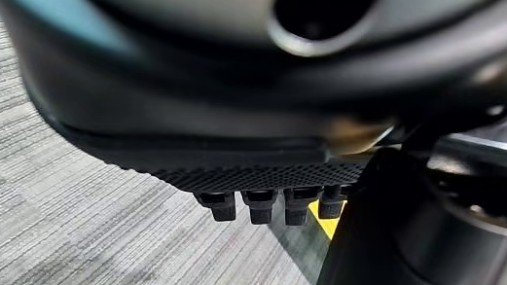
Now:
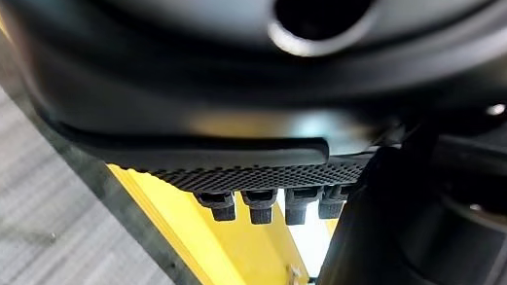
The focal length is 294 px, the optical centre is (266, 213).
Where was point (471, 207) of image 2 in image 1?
on the gripper
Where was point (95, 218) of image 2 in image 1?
[286, 267]
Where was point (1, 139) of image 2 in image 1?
hidden
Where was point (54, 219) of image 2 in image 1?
[259, 268]
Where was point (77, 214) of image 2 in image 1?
[273, 263]
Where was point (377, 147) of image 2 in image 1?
on the gripper
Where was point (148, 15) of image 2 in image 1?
on the gripper
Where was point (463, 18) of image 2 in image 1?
on the gripper
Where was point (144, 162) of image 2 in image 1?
on the gripper
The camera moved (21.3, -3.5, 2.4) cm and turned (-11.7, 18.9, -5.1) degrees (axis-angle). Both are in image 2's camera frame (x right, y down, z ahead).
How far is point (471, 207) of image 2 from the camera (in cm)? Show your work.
Match in image 1: it moves with the camera, so can't triangulate
Depth by eye ~ 5.2 cm
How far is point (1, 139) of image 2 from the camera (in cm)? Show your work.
Match in image 1: hidden, so can't triangulate
Depth by eye ~ 57.4 cm
